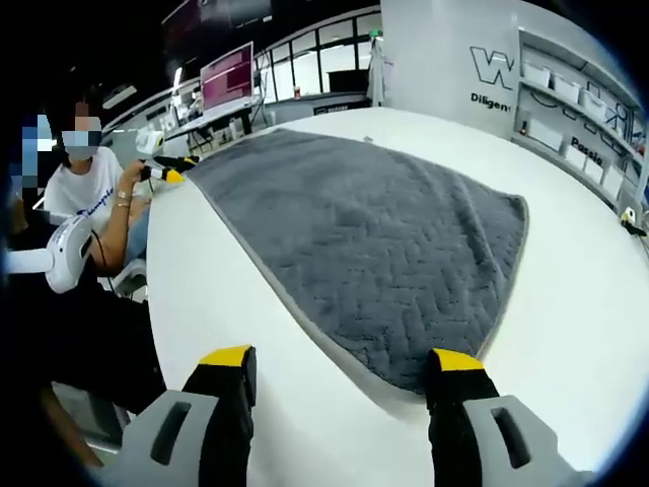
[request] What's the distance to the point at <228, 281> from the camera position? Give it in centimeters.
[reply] I'd estimate 17.7 cm.
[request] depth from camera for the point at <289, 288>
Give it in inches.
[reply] 6.5 in from the camera.
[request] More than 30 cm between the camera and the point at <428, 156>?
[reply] yes
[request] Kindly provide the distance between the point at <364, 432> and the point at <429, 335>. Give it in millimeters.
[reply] ~75 mm
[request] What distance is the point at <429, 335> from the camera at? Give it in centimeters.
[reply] The camera is 12.6 cm from the point at <429, 335>.
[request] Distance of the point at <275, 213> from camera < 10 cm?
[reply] no
